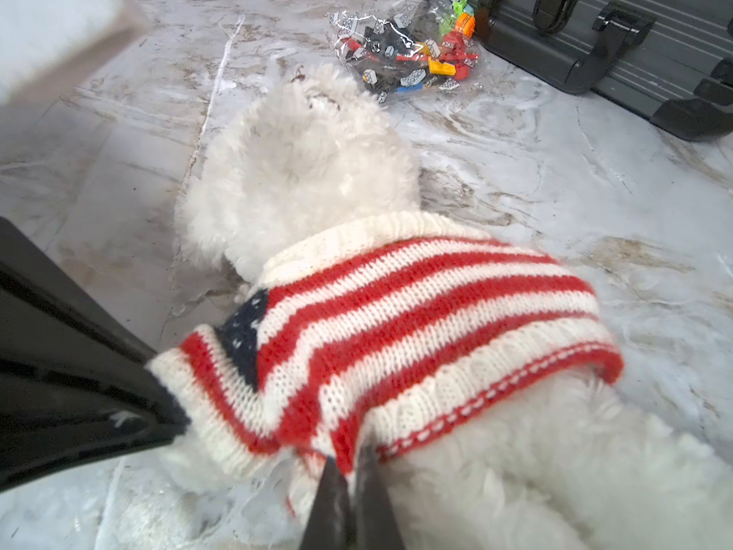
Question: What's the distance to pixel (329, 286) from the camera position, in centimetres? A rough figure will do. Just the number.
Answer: 11

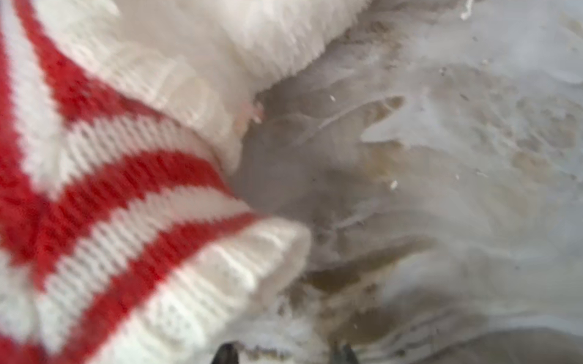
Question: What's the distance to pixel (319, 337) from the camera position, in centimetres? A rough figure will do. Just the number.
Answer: 13

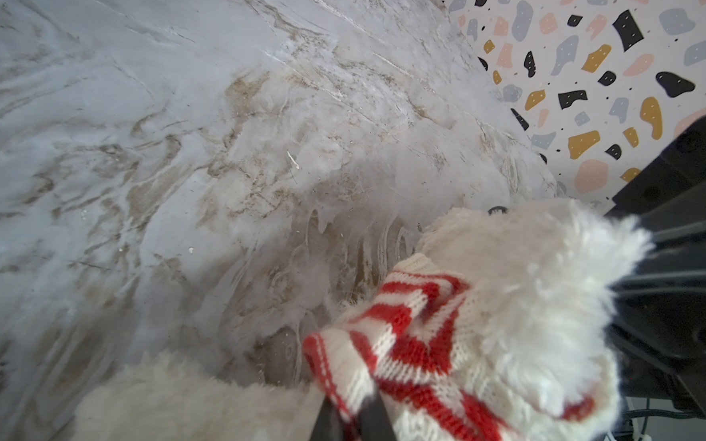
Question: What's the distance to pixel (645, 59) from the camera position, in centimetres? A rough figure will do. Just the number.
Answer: 46

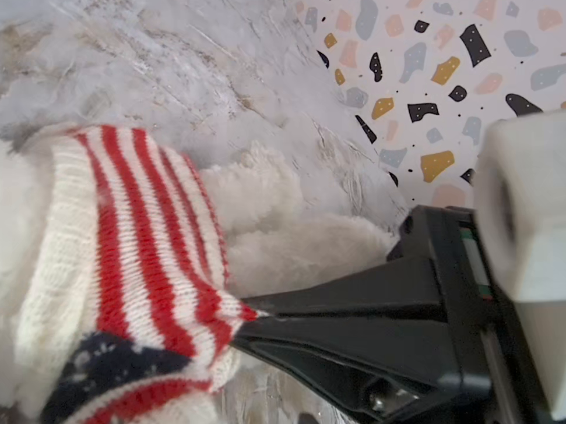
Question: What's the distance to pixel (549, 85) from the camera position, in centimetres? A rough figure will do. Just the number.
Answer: 62

